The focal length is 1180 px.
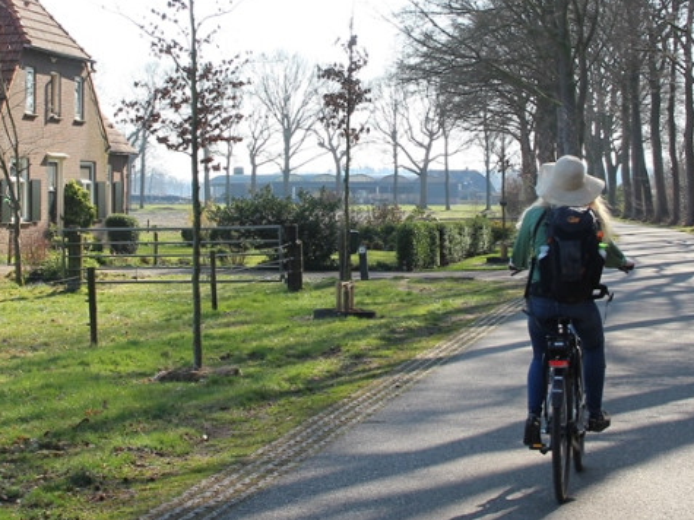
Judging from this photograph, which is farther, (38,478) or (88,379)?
(88,379)

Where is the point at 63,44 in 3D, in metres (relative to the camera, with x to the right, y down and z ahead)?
(-9.14, -6.95, 37.59)

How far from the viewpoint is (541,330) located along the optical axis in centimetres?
721

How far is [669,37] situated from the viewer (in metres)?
39.4

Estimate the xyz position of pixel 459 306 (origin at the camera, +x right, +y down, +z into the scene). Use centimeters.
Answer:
(189, 77, 2006)

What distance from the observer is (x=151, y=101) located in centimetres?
1327

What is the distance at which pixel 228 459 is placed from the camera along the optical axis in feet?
27.0

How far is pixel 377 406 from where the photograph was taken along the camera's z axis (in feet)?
33.4

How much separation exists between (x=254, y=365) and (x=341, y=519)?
6484 millimetres

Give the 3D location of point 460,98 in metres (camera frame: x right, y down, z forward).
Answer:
(3.50, -4.97, 36.36)

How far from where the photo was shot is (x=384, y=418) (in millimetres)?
9579

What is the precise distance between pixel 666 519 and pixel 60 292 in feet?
60.0

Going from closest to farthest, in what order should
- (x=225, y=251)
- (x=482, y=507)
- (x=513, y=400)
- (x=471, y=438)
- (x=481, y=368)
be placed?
(x=482, y=507)
(x=471, y=438)
(x=513, y=400)
(x=481, y=368)
(x=225, y=251)

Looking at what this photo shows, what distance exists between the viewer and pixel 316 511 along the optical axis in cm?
665

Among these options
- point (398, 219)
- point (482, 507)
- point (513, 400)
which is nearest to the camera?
point (482, 507)

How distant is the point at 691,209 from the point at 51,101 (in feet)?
104

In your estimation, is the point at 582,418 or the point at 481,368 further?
the point at 481,368

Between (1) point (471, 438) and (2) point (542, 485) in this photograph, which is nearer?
(2) point (542, 485)

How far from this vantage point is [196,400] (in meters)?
10.5

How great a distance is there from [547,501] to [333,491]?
1254 mm

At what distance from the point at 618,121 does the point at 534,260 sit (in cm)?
6550

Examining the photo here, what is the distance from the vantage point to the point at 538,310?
282 inches

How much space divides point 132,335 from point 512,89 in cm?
2476
